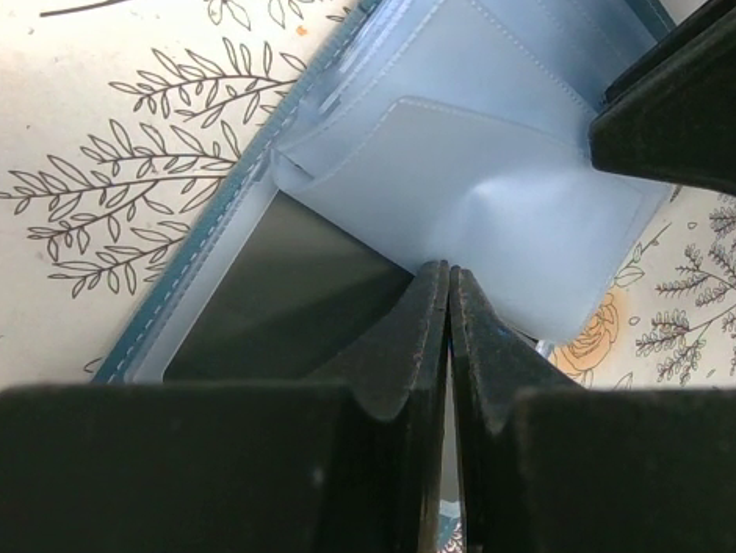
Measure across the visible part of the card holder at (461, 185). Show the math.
Real size ≈ 4.0 cm
Edges: (421, 264), (499, 119)
Size in the image = √((499 - 421)² + (264 - 119)²) = 165 px
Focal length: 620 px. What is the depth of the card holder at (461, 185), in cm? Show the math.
Depth = focal length × real size / size in the image = 620 × 4.0 / 165 = 15.0 cm
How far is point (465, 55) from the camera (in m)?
0.137
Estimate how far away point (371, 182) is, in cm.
13.4
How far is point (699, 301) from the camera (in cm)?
21.3
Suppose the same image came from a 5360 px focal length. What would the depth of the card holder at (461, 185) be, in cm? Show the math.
Depth = focal length × real size / size in the image = 5360 × 4.0 / 165 = 129.9 cm
